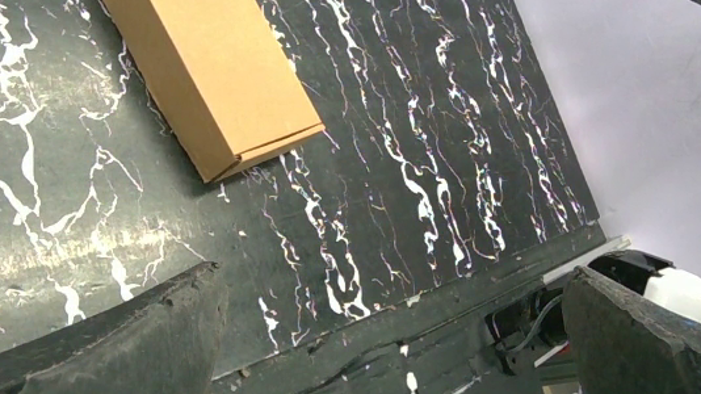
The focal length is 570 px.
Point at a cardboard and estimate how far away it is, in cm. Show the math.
Pixel: (225, 87)
Edge pixels: (142, 75), (261, 11)
Size in pixels = √((261 - 142)² + (75 - 11)²) = 135 px
Physical size ≈ 10.7 cm
Depth = focal length × physical size / size in pixels = 570 × 10.7 / 135 = 45.2 cm
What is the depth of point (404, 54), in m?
0.663
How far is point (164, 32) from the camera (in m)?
0.400
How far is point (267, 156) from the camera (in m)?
0.461
